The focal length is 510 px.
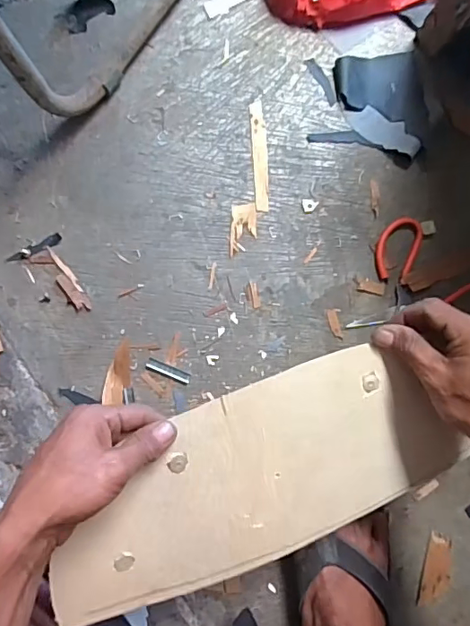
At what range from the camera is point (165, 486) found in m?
0.404

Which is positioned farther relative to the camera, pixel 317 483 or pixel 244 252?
pixel 244 252

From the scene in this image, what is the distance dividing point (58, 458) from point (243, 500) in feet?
0.541

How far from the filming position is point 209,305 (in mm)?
582

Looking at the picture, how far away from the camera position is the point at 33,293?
56.9cm

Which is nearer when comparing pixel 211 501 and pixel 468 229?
pixel 211 501

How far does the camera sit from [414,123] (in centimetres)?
61.9

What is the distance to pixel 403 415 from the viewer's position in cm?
44.8

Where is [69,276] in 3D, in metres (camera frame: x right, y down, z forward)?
(-0.186, -0.041, 0.571)

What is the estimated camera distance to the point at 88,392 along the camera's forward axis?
56.0 cm

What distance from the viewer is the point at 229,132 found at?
1.992 feet

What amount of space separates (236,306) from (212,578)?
28.3 centimetres

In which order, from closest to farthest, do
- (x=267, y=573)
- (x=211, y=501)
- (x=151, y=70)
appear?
(x=211, y=501) → (x=267, y=573) → (x=151, y=70)

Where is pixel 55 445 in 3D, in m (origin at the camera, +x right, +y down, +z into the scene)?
(-0.123, 0.091, 0.342)

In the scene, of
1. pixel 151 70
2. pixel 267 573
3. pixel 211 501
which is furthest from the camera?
pixel 151 70

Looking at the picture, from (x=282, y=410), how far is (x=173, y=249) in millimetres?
251

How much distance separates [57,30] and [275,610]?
2.283 ft

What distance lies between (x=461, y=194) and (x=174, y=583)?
1.717ft

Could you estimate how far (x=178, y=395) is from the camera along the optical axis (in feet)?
1.859

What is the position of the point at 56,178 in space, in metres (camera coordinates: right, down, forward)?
(-0.202, -0.152, 0.580)

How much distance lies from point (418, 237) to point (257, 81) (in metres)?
0.264

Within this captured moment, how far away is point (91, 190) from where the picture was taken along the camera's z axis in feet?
1.915

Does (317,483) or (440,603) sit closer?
(317,483)
